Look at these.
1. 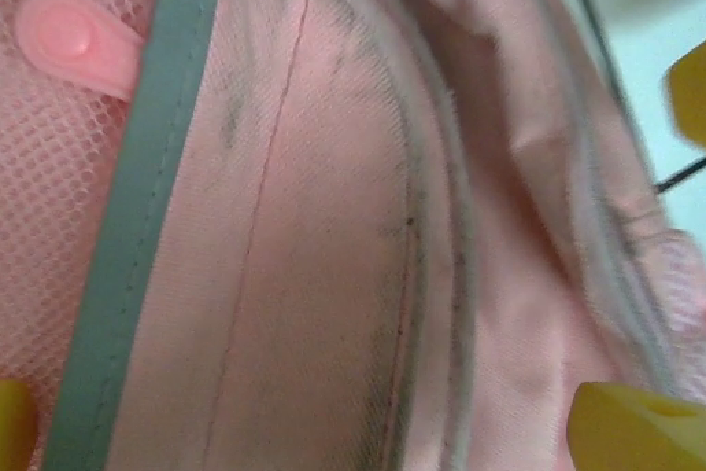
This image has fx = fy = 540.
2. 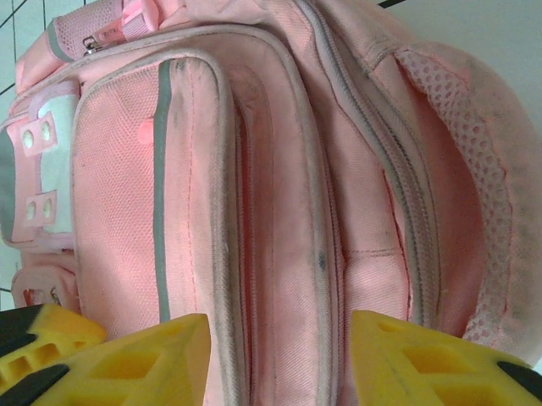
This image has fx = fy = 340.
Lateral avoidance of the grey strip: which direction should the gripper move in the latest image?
Right.
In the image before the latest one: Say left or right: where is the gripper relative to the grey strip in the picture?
Right.
